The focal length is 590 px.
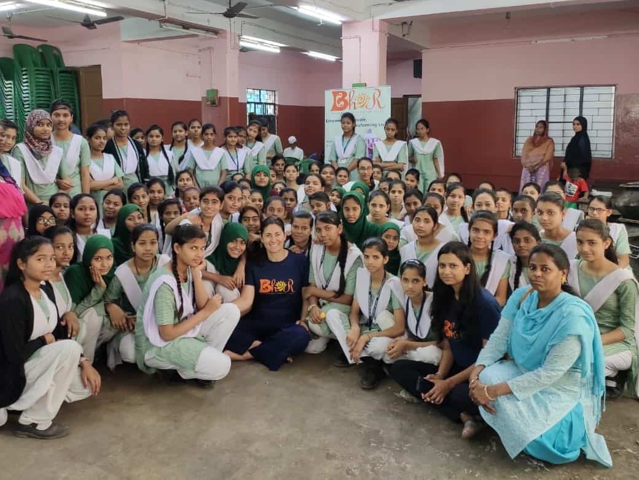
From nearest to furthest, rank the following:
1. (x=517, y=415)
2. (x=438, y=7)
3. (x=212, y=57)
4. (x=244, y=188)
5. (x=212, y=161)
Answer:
(x=517, y=415) < (x=244, y=188) < (x=212, y=161) < (x=438, y=7) < (x=212, y=57)

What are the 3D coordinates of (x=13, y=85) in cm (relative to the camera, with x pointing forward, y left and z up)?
(1028, 545, 274)

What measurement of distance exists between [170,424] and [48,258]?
1049 millimetres

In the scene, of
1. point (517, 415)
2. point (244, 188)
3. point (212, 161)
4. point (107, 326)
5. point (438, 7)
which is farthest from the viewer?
point (438, 7)

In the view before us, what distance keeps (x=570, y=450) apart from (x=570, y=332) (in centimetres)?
57

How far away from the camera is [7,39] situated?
34.0ft

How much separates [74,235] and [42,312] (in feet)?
3.02

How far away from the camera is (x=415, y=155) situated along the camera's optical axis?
7.43 m

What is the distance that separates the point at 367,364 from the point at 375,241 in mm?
769

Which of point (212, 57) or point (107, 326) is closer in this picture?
point (107, 326)

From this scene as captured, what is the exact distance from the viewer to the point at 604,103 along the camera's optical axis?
10.3 metres

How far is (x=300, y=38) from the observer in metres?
12.1

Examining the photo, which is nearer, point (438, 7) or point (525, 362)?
point (525, 362)

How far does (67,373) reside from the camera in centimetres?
291

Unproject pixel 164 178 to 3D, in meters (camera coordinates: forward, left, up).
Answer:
(5.84, 1.55, 0.61)

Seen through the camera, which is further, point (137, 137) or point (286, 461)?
point (137, 137)

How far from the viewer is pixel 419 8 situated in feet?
27.9

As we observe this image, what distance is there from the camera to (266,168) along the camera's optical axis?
20.0 feet

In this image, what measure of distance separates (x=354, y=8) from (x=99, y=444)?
24.5ft

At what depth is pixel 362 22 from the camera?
8.83 metres

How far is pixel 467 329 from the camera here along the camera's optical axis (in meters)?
3.19

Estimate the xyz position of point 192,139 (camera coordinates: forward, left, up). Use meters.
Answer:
(6.32, 1.37, 1.09)

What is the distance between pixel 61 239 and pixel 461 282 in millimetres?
2208
